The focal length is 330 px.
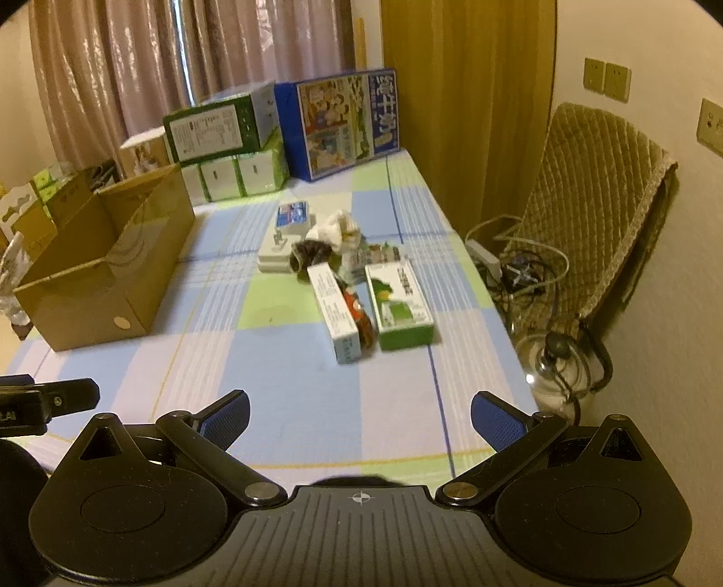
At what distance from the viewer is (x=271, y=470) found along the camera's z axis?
261 millimetres

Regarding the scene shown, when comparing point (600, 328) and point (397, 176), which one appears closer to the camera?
point (397, 176)

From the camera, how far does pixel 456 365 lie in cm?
33.0

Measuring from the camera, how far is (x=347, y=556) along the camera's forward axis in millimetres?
42

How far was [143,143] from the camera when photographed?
57.1 centimetres

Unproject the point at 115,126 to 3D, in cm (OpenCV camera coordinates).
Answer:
(-129.2, -97.6, 122.0)

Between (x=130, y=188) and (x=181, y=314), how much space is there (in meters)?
0.355

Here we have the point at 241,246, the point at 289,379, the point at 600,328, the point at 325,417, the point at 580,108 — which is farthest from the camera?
the point at 600,328

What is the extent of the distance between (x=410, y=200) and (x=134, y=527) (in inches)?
24.41

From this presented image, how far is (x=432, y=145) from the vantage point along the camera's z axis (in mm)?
837

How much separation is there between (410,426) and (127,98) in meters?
1.940

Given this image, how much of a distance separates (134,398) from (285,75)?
154.4cm

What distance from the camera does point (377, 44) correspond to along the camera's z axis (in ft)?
2.237

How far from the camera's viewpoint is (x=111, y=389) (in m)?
0.323

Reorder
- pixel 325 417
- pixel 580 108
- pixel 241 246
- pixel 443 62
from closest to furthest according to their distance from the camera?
1. pixel 325 417
2. pixel 241 246
3. pixel 580 108
4. pixel 443 62

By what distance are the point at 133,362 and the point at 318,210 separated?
1.322 feet

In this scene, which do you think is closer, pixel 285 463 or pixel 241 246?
pixel 285 463

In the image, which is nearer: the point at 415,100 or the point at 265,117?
the point at 265,117

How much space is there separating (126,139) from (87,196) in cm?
42.0

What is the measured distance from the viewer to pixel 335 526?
0.048 meters

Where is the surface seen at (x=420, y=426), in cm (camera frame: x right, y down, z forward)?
(5.2, 10.2, 28.4)

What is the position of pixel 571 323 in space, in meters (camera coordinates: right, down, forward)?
(0.514, 0.031, 0.708)

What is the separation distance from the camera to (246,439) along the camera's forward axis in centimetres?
28.4
